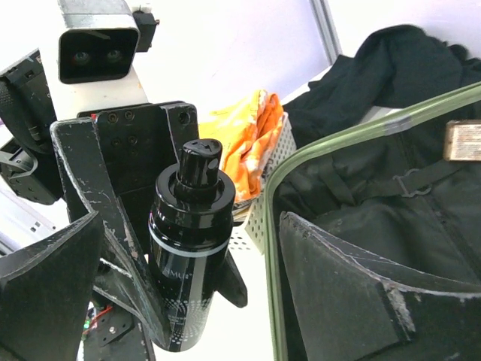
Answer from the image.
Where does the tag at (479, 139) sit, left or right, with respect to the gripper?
right
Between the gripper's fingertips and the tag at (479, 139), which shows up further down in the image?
the gripper's fingertips
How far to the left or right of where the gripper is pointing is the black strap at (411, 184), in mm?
right by 303 mm
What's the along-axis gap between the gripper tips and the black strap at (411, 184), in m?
0.198 m
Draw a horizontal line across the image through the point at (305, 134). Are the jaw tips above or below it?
below
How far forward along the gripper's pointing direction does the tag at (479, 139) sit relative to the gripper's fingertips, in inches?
8.3 in
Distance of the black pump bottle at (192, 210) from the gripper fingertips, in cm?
2.3 cm
